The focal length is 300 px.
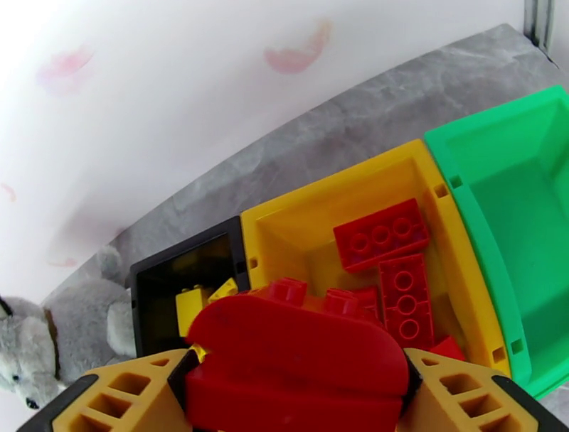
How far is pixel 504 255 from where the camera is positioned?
175mm

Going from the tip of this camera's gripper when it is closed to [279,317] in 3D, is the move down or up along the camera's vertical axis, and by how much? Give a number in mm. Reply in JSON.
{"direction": "up", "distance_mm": 25}

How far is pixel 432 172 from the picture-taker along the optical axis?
14.4cm

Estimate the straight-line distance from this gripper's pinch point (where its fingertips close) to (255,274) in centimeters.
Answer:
8.4

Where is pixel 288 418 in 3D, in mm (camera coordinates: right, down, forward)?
(-1, 51, 63)

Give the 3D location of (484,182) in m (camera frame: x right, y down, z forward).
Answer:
(0.150, -0.027, 0.196)

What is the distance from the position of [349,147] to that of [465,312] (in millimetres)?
175

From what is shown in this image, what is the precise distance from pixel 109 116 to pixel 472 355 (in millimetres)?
339

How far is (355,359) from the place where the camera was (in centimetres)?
6.7

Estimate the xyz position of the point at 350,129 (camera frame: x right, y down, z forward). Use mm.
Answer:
(54, -82, 267)

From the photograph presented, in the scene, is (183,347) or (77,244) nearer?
(183,347)

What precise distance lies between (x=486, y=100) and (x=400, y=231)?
160 millimetres

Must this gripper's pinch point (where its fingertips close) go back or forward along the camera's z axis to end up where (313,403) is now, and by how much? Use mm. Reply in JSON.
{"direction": "back", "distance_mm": 27}

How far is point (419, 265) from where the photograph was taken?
0.599ft

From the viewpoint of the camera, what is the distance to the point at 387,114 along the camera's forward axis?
255mm

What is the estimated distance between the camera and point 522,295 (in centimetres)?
15.9

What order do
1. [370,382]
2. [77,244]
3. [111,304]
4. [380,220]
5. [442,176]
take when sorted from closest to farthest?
[370,382]
[442,176]
[380,220]
[111,304]
[77,244]

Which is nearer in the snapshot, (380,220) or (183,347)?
(380,220)

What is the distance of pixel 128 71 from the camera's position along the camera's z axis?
19.7cm

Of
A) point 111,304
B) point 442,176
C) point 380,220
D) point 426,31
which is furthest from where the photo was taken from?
point 111,304

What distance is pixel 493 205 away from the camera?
0.19 metres

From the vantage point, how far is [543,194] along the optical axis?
0.554 feet

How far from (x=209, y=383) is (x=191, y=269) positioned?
0.17m

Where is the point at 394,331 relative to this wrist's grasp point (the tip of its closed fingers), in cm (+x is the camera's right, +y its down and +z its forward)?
(6.4, 2.4, 8.6)

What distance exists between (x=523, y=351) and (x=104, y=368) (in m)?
0.17

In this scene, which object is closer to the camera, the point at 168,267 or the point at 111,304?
the point at 168,267

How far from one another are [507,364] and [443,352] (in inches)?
2.10
